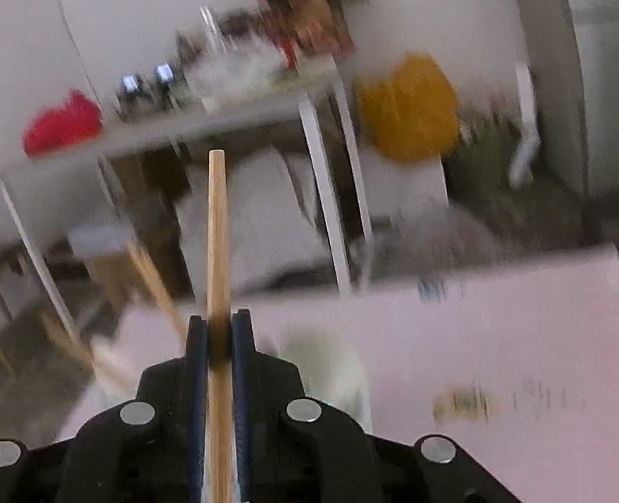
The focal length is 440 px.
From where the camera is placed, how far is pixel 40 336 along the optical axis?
1.58 metres

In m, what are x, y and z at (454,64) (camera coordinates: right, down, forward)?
(0.748, -0.882, 1.920)

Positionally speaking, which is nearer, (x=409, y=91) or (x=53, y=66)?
(x=409, y=91)

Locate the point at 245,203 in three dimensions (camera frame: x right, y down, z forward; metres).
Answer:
(-0.236, -0.177, 1.597)

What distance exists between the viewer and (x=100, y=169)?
1.74 m

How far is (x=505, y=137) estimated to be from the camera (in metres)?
1.80

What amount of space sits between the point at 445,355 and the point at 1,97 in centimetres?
229.6

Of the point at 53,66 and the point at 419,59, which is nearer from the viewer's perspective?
the point at 419,59

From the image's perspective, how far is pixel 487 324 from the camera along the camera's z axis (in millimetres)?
474

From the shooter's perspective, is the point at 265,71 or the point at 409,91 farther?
the point at 409,91

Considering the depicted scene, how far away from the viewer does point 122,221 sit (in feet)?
4.68

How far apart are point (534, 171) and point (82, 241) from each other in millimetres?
2084

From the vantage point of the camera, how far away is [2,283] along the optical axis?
1.70 metres

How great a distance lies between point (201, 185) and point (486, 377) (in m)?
1.39

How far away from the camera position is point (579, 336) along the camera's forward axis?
40.8cm

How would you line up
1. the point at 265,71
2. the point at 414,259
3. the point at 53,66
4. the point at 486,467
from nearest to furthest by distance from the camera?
the point at 486,467 → the point at 265,71 → the point at 414,259 → the point at 53,66

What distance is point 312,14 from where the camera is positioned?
66.30 inches

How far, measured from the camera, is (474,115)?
1850 millimetres

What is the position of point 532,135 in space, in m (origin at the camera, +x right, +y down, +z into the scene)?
(1.087, -0.511, 1.830)

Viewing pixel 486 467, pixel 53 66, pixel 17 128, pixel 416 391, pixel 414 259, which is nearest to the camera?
pixel 486 467

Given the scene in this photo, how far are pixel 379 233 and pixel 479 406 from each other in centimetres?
109.8

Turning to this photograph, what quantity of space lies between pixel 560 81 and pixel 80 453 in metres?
2.00

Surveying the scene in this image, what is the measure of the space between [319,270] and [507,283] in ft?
3.73
